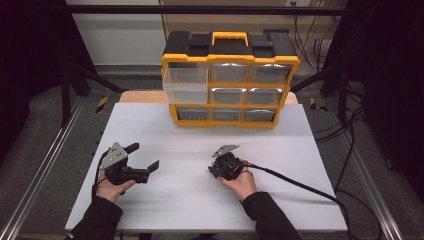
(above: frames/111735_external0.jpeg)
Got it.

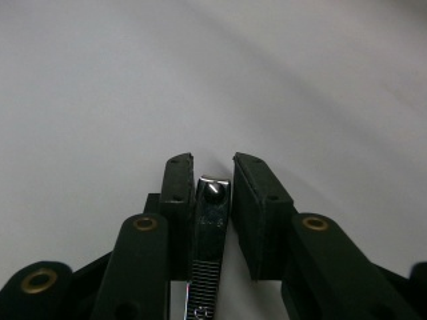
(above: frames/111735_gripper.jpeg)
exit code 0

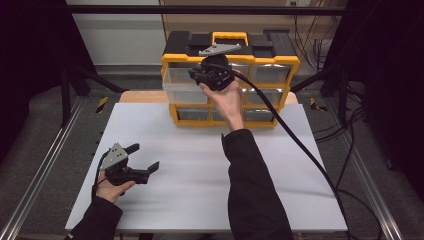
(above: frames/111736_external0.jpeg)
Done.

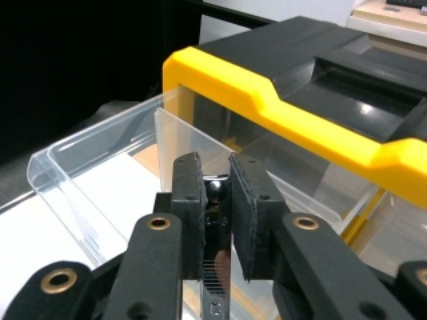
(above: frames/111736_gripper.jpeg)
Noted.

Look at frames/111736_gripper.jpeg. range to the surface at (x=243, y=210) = 8.3 centimetres
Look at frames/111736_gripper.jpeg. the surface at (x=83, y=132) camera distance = 14.1 centimetres
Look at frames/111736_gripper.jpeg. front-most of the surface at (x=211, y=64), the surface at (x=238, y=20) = the surface at (x=211, y=64)
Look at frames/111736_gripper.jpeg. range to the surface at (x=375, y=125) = 14.2 centimetres
